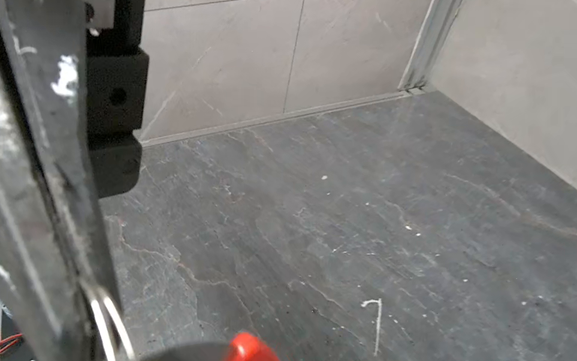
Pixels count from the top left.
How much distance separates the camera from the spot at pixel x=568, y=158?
About 749 mm from the camera.
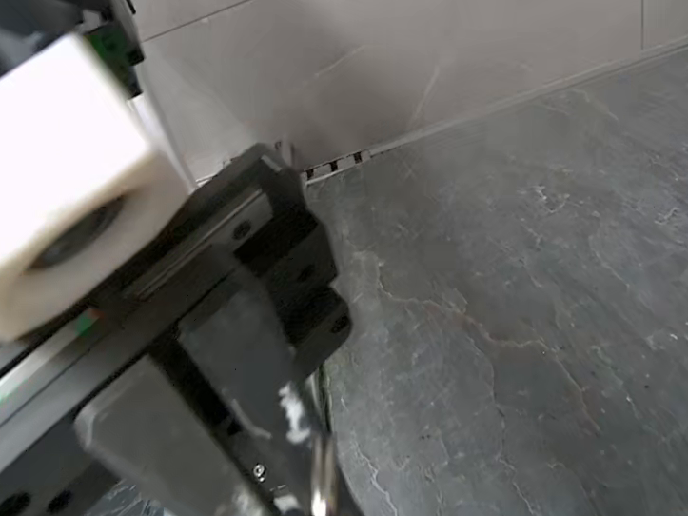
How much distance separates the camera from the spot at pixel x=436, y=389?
About 508 mm from the camera.
